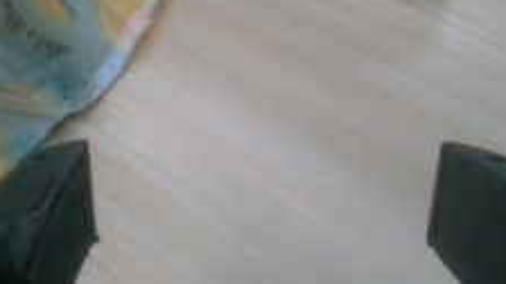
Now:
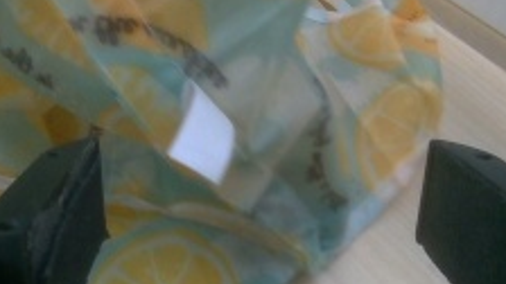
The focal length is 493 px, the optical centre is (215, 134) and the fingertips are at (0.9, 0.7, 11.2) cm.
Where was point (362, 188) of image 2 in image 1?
[105, 46]
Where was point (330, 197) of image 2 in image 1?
[45, 44]
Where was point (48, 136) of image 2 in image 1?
out of view
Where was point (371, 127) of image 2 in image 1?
out of view
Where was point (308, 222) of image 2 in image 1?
[34, 71]
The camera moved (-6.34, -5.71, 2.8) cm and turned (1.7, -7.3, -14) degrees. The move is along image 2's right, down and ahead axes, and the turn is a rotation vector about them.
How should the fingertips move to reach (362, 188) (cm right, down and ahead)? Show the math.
Same point in image 1: (105, 46)
Lens distortion: small
Corrected for the turn = (105, 46) rotated by (-1.7, 7.3, 14) degrees = (191, 46)
Disparity in x = 191 - 362 = -171 px
Pixels from centre = 191 - 215 = -24 px
Depth = (focal length * move right - pixels from centre * move ahead) / disparity = (493 * (-6.34) - (-24) * 2.8) / (-171) = (-3125.62 - (-67.2)) / (-171) = -3058.42 / (-171) = 17.9 cm
Right of the camera = (x - centre x) * depth / focal length = (362 - 215) * 17.9 / 493 = 5.3 cm
Down from the camera = (y - centre y) * depth / focal length = (188 - 134) * 17.9 / 493 = 2.0 cm
Offset = (right, down, depth) - fingertips = (5.3, 2.0, 17.9) - (0.9, 0.7, 11.2) = (4.4, 1.3, 6.7) cm
Would the fingertips close on that exact spot? no
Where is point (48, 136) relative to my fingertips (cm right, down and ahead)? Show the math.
Same point in image 1: out of view, so can't triangulate
Depth ~ 15.3 cm
Right of the camera = (x - centre x) * depth / focal length = (48 - 215) * 15.3 / 493 = -5.2 cm
Down from the camera = (y - centre y) * depth / focal length = (136 - 134) * 15.3 / 493 = 0.1 cm
Offset = (right, down, depth) - fingertips = (-5.2, 0.1, 15.3) - (0.9, 0.7, 11.2) = (-6.1, -0.6, 4.1) cm
Would the fingertips close on that exact spot? no
